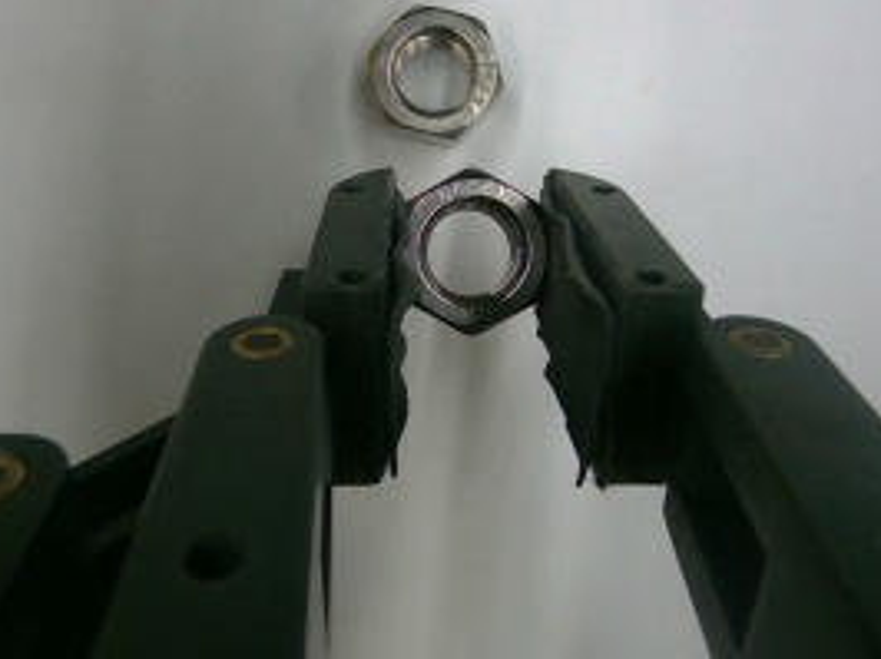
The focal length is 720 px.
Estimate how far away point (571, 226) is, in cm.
9.9
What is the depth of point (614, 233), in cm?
9.1
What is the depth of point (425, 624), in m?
0.14
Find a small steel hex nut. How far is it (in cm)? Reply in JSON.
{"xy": [432, 28], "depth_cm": 12.1}
